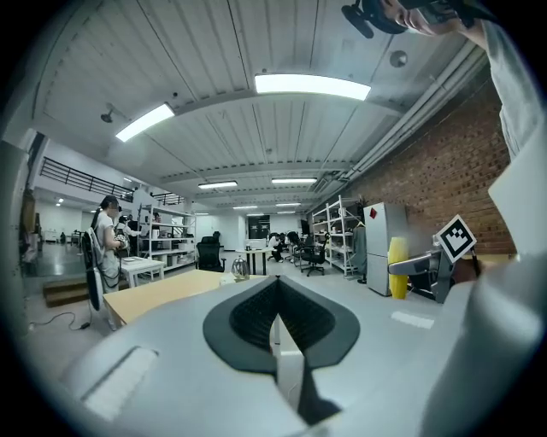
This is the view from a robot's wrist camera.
Prompt: What depth does the camera see the point at (x=390, y=161) at (m)?
Response: 1.85 m

Prompt: What depth does the camera see the point at (x=221, y=108) at (m)?
Response: 1.24 m

Prompt: Range to the point at (x=202, y=160) (m)?
Response: 2.58 m

